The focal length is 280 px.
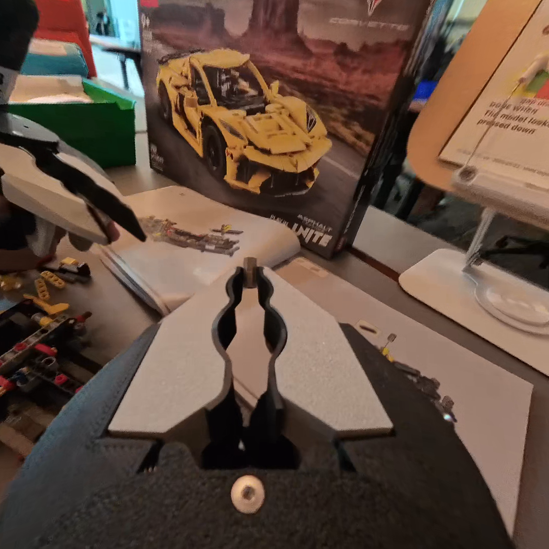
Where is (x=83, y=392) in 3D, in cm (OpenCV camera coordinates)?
(-4.9, 3.0, 6.7)

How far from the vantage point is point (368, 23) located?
0.270 m

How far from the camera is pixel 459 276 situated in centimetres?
39.1

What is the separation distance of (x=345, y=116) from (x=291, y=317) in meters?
0.275

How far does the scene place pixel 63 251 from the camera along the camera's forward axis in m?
0.304

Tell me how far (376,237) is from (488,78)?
0.702 ft

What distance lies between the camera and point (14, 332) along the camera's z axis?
0.618ft

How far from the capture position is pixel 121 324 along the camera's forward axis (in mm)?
236

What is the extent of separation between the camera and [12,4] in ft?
0.589

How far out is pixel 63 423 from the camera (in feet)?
0.192

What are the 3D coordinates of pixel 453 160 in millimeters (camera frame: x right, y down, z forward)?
(160, -100, 281)

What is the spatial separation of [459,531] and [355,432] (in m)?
0.022

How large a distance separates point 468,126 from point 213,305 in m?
0.296

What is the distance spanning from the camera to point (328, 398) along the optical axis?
6.9 centimetres

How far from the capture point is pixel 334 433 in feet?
0.202

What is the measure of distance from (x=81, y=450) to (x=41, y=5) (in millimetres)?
1496

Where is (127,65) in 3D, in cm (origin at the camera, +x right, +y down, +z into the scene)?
(-197.6, -274.9, 391.8)

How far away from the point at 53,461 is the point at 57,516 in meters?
0.011
